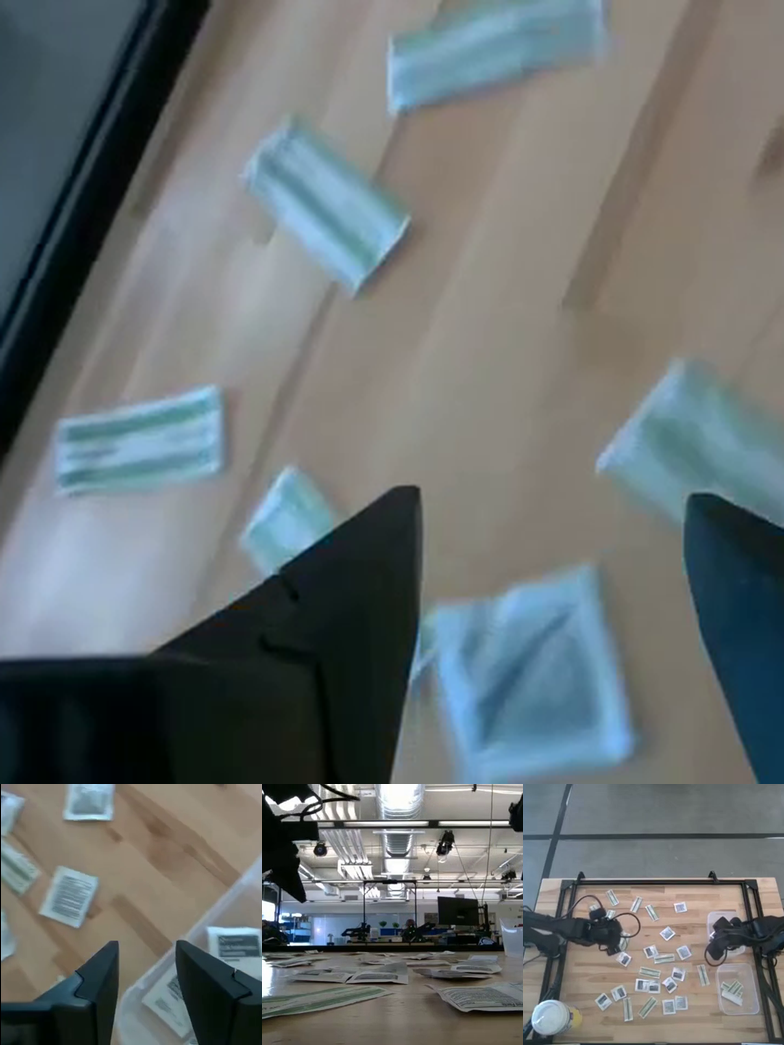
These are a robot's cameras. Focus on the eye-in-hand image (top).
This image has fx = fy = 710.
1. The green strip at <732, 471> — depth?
The green strip at <732, 471> sits about 19.2 centimeters away.
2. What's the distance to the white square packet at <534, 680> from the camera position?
Roughly 20.9 centimeters.
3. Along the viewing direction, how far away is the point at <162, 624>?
28.8 centimeters.
